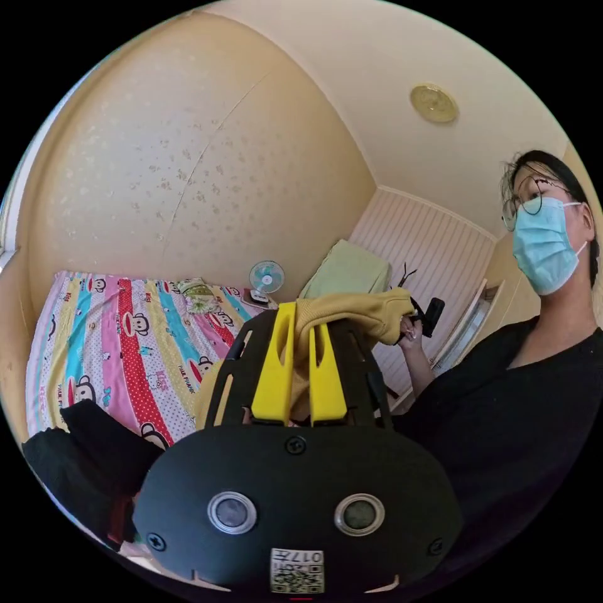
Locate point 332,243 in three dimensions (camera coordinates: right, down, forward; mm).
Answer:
(372, -882, 2272)

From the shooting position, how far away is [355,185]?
1.865 metres

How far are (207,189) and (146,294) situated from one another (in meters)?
0.842

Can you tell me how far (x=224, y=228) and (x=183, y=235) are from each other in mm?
332

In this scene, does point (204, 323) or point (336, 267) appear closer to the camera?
point (204, 323)

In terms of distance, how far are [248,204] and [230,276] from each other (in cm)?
66.1

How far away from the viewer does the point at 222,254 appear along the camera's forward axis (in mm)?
1364

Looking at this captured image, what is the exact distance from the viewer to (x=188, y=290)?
1143mm

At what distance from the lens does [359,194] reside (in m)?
2.012

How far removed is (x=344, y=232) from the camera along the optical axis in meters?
2.296

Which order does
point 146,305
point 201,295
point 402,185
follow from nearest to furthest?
point 146,305 < point 201,295 < point 402,185

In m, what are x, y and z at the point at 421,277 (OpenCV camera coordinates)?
(1.449, -0.391, 1.895)

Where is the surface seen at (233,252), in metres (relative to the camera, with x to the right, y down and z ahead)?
(-0.629, -0.496, 1.430)

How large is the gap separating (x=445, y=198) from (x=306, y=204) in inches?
67.31

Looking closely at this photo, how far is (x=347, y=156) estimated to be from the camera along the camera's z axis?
58.71 inches

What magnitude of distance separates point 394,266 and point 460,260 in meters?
0.885

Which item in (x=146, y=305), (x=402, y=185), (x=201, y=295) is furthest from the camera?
(x=402, y=185)

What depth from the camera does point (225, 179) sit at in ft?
3.316

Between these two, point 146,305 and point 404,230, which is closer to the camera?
point 146,305

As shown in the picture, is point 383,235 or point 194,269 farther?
point 383,235

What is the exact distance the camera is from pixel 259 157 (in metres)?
1.040

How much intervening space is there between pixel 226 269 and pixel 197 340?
0.809m

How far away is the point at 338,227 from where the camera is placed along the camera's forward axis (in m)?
2.141
